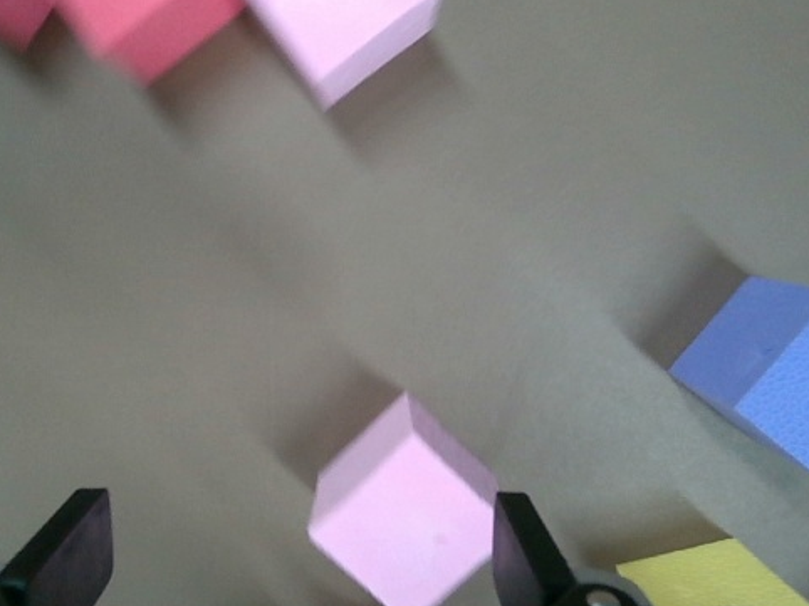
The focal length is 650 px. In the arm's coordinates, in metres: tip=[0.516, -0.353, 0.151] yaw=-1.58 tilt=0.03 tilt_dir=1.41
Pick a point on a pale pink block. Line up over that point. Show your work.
Pale pink block: at (401, 514)
Going straight down, the gripper lands at: (332, 381)
Offset right in the image ≈ 0.031 m
Offset up in the image ≈ -0.043 m
Image right, in the arm's axes = (cos(yaw), sin(yaw)) = (cos(-1.58), sin(-1.58)) = (-0.009, -1.000)
Image up, in the arm's axes = (-sin(yaw), cos(yaw)) = (1.000, -0.009)
Move = offset right × image right + offset up × image up = 0.031 × (-0.009, -1.000) + (-0.043) × (1.000, -0.009) = (-0.043, -0.031) m
Goal = tip + move = (0.516, -0.353) + (-0.043, -0.031) = (0.473, -0.384) m
Length of the move = √((-0.043)² + (-0.031)²) = 0.053 m
Lined up already (within 0.02 m)? 0.053 ≥ 0.02, so no
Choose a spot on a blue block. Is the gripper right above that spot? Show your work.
Blue block: at (782, 360)
Going straight down, the gripper lands at: (332, 381)
Offset right in the image ≈ 0.180 m
Offset up in the image ≈ 0.022 m
Image right, in the arm's axes = (cos(yaw), sin(yaw)) = (cos(-1.58), sin(-1.58)) = (-0.009, -1.000)
Image up, in the arm's axes = (-sin(yaw), cos(yaw)) = (1.000, -0.009)
Move = offset right × image right + offset up × image up = 0.180 × (-0.009, -1.000) + 0.022 × (1.000, -0.009) = (0.020, -0.180) m
Goal = tip + move = (0.516, -0.353) + (0.020, -0.180) = (0.536, -0.533) m
Length of the move = √(0.020² + (-0.180)²) = 0.181 m
Lined up (within 0.02 m)? 0.181 ≥ 0.02, so no
